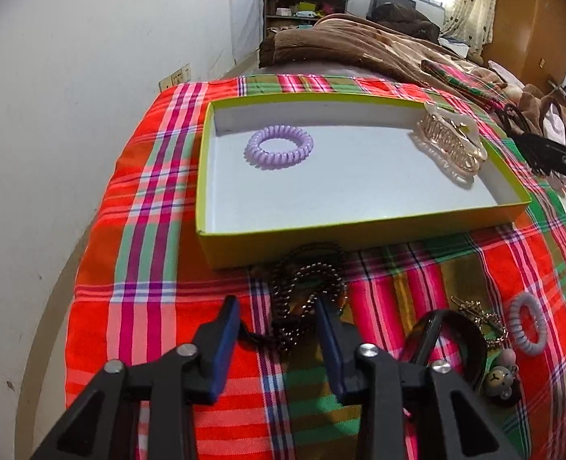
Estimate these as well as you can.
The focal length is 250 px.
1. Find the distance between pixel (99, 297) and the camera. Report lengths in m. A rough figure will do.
Somewhere near 0.12 m.
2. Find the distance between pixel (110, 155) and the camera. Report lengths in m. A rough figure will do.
Somewhere near 0.70 m.
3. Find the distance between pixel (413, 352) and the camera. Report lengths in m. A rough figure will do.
Somewhere near 0.10 m.
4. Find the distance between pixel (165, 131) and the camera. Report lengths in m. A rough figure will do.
Somewhere near 0.22 m.
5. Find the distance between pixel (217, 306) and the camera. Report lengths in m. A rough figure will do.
Somewhere near 0.12 m.
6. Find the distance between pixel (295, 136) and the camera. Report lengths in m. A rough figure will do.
Somewhere near 0.21 m.
